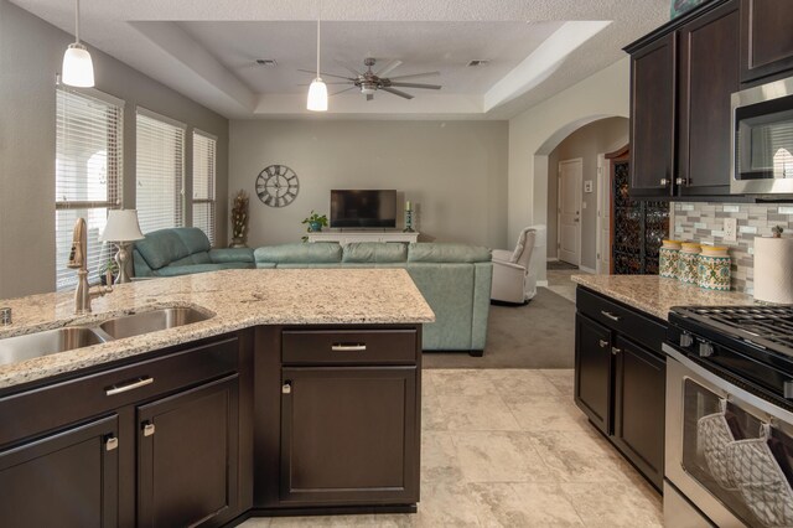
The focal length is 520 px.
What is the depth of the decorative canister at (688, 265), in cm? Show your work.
Endpoints: (691, 241), (686, 283)
True size ≈ 22.0 cm
Size in pixels = √((691 − 686)² + (283 − 241)²) = 42 px
Distance from the camera = focal length × true size ÷ size in pixels = 520 × 22.0 ÷ 42 = 272.4 cm
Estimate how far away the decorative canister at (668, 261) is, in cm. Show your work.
Endpoints: (670, 239), (667, 277)
True size ≈ 21.9 cm
Size in pixels = √((670 − 667)² + (277 − 239)²) = 38 px
Distance from the camera = focal length × true size ÷ size in pixels = 520 × 21.9 ÷ 38 = 299.7 cm
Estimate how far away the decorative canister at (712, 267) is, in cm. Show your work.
Endpoints: (714, 245), (714, 290)
True size ≈ 22.0 cm
Size in pixels = 290 − 245 = 45 px
Distance from the camera = focal length × true size ÷ size in pixels = 520 × 22.0 ÷ 45 = 254.2 cm
